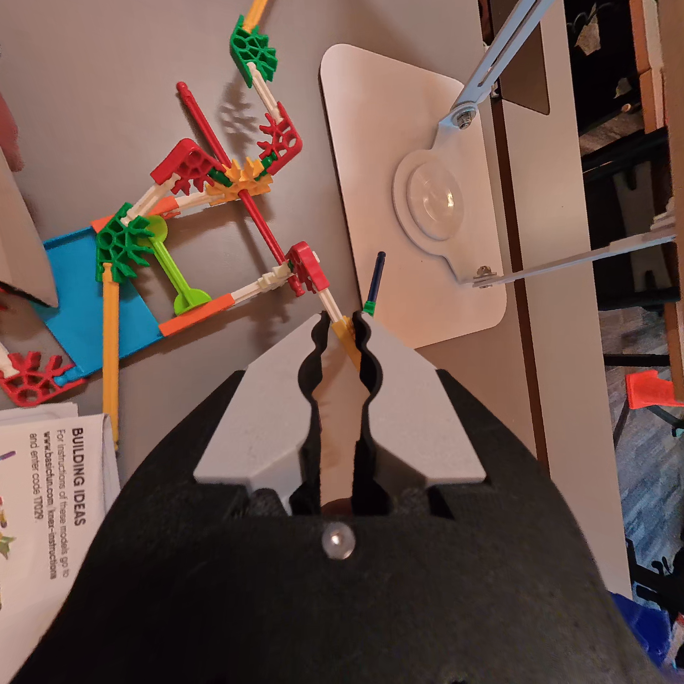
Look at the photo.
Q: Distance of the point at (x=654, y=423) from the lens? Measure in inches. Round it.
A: Approx. 107 in
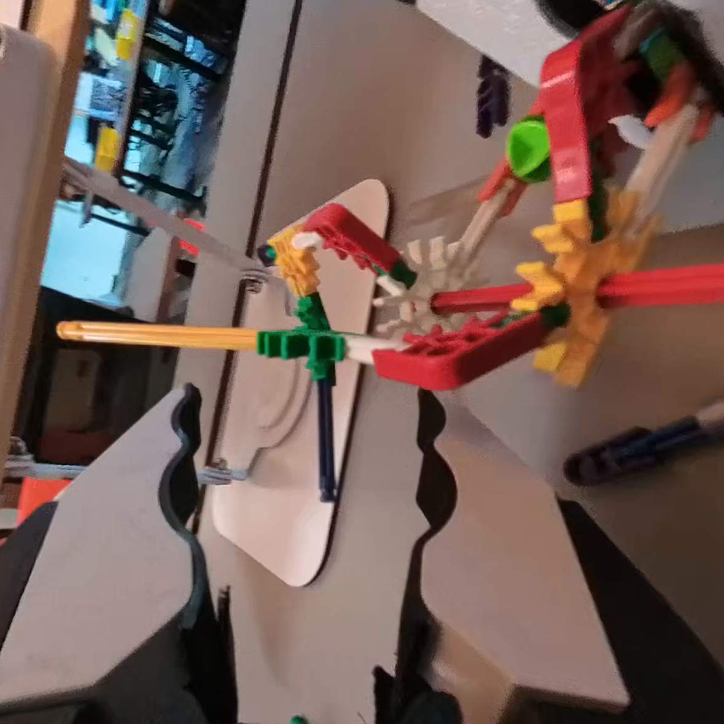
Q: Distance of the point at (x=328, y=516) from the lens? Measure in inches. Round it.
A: Approx. 10 in
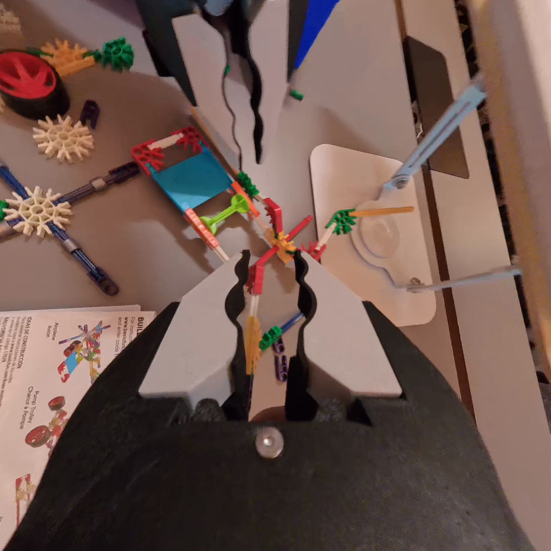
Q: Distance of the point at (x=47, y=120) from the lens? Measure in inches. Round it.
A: Approx. 7 in
